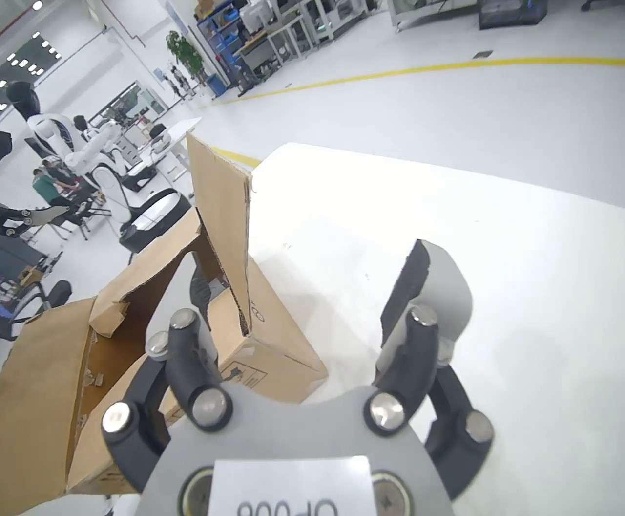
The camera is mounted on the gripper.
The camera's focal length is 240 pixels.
Input: How far away from the viewer does pixel x=85, y=272 sit? Round it.
Output: 2.9 m
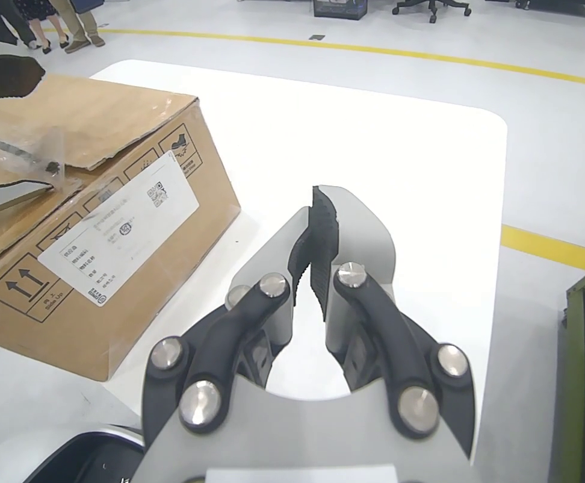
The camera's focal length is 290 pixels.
Input: How far away from the viewer does pixel x=17, y=91 sit? Round it.
Output: 0.2 m
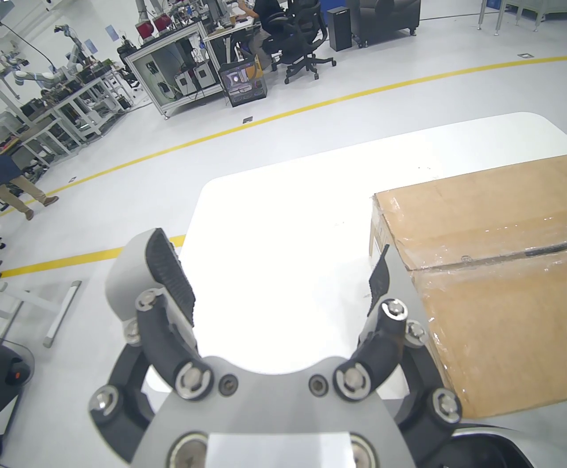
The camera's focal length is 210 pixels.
Input: How far away from the viewer does pixel x=272, y=37 sit? Round it.
Output: 2.6 m
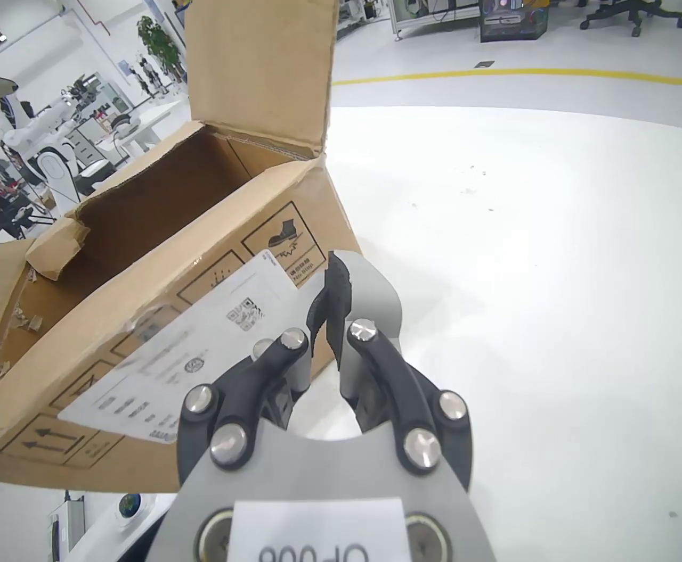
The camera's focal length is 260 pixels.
Input: How far away from the viewer does pixel x=436, y=170 sit? Round it.
Output: 0.3 m
